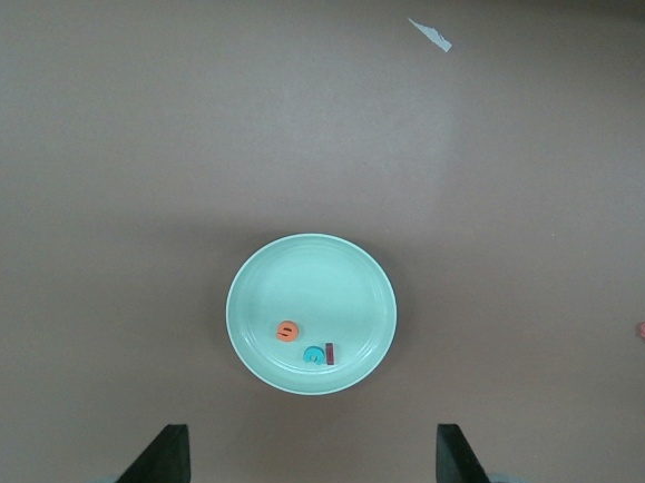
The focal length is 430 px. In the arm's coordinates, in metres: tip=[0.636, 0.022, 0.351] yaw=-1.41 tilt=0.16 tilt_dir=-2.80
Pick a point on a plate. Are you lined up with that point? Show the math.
Plate: at (313, 281)
Going straight down, the gripper lands at: (322, 251)
Error right in the image: about -0.013 m
Error up in the image: about -0.036 m
Image right, in the arm's axes = (cos(yaw), sin(yaw)) = (cos(-1.41), sin(-1.41)) = (0.160, -0.987)
Image up, in the arm's axes = (-sin(yaw), cos(yaw)) = (0.987, 0.160)
Move = error right * image right + error up * image up = -0.013 * (0.160, -0.987) + (-0.036) * (0.987, 0.160) = (-0.038, 0.007) m
New position = tip + move = (0.636, 0.022) + (-0.038, 0.007) = (0.598, 0.029) m
Length of the move = sqrt((-0.038)^2 + 0.007^2) = 0.039 m
Lined up (within 0.02 m)? 0.039 >= 0.02, so no
